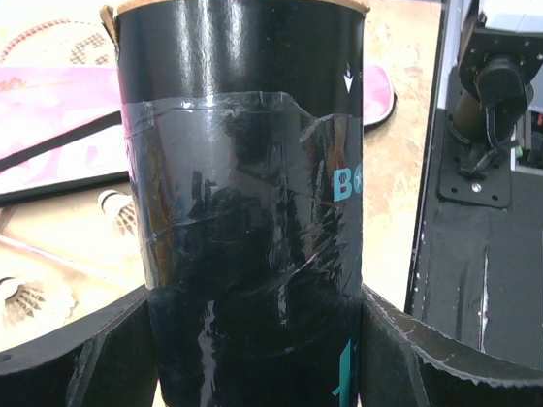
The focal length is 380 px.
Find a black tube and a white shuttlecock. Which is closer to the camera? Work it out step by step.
Black tube: pixel (242, 92), depth ≈ 7.6 cm
White shuttlecock: pixel (36, 305), depth ≈ 37.3 cm
Comparison: 7.6 < 37.3
Closer to the camera: black tube
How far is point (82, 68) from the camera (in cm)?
49.1
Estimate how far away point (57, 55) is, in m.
0.546
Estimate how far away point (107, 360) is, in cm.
9.1
